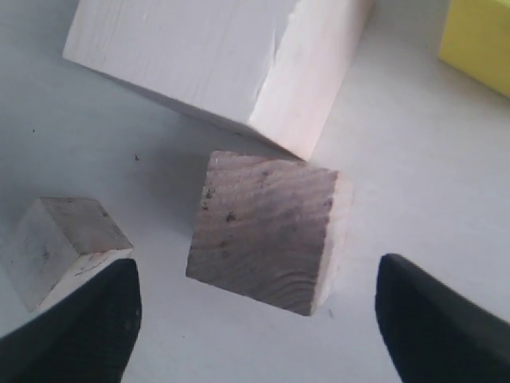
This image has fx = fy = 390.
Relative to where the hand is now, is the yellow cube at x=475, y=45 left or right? right
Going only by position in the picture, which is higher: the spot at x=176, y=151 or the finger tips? The spot at x=176, y=151.
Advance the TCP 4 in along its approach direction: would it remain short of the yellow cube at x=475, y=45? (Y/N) N.
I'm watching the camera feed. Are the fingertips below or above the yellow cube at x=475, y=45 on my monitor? Below.
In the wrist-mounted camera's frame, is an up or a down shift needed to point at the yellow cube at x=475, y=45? up
